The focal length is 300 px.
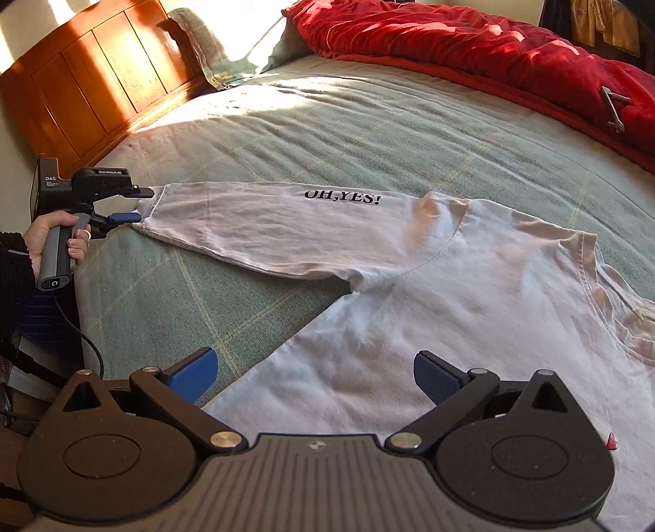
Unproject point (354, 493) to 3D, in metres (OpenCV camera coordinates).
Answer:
(0.006, 0.036, 0.043)

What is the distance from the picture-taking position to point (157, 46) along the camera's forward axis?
2.264 ft

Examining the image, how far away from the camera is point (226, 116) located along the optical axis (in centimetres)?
62.1

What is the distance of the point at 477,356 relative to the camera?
202mm

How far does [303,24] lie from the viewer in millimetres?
760

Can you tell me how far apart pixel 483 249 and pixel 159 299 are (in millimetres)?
346

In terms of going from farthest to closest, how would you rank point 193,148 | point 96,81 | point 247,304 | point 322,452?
point 96,81 > point 193,148 > point 247,304 > point 322,452

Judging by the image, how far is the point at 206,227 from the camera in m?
0.365

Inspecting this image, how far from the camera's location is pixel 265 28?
0.763m

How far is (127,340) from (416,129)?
1.609 feet

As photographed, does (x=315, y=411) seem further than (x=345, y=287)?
No

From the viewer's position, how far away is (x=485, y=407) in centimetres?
7.5

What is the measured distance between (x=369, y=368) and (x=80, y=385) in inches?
7.53

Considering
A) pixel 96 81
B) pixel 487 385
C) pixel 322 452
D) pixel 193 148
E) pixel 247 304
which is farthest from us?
pixel 96 81

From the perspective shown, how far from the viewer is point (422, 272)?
25.5 centimetres

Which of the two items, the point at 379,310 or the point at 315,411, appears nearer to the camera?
the point at 315,411

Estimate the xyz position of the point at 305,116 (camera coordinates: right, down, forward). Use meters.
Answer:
(-0.021, -0.307, 0.509)

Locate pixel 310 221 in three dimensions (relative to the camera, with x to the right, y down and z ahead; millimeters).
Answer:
(-7, -65, 328)

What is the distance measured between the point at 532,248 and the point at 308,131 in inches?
15.29

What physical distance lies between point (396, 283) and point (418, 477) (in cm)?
21.6

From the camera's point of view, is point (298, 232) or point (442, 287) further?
point (298, 232)

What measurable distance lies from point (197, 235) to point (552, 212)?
16.86 inches

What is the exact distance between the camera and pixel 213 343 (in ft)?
0.872
